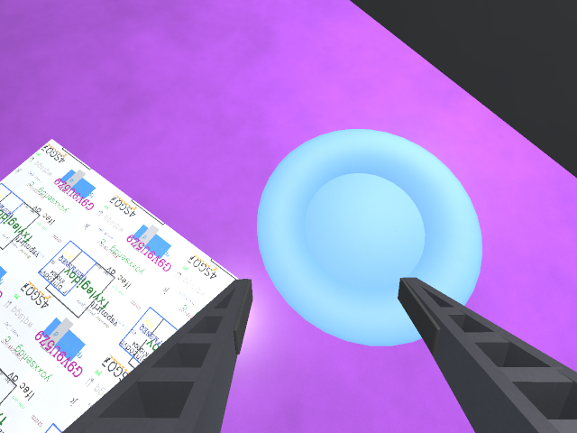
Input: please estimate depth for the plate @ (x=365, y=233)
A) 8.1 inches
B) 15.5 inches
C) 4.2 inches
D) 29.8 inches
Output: A
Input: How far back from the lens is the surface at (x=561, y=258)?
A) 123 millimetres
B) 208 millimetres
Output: B
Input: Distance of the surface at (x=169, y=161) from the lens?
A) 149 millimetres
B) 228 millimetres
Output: B
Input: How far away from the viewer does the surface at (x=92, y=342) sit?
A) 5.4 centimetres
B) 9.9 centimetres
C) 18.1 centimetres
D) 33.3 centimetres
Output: C
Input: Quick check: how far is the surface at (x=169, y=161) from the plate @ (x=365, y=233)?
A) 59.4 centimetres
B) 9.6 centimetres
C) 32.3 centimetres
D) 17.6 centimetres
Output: D
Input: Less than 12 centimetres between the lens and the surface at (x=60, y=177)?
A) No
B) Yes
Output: A
